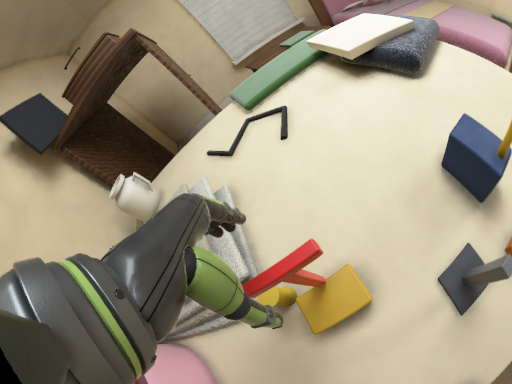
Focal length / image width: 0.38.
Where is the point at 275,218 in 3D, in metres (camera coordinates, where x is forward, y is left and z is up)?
(0.541, -0.055, -0.075)

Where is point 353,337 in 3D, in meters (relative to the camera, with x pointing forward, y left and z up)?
(0.282, -0.200, -0.299)

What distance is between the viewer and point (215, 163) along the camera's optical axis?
0.861 meters

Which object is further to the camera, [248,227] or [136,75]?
[136,75]

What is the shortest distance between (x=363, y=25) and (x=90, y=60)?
167.4 centimetres

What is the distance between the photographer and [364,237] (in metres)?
0.378

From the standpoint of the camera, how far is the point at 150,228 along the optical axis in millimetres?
87

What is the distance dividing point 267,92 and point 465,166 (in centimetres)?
86.6

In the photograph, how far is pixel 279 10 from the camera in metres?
2.063

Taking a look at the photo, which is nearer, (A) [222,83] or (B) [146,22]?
(B) [146,22]

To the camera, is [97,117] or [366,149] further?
[97,117]

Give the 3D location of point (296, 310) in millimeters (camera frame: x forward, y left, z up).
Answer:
(382, -93, -273)

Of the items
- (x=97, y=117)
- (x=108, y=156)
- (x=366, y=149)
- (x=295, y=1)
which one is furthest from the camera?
(x=295, y=1)

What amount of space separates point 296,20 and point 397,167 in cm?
325.8

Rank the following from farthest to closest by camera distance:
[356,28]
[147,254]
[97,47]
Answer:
[97,47] → [356,28] → [147,254]

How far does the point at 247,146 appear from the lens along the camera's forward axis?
784 mm

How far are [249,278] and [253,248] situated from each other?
3.70 inches

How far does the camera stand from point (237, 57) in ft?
8.098

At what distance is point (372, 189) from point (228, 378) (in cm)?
63.7

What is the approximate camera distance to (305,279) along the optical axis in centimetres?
23.9

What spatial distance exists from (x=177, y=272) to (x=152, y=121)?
129.05 inches

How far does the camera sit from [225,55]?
7.947ft

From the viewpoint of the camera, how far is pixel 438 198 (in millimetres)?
302
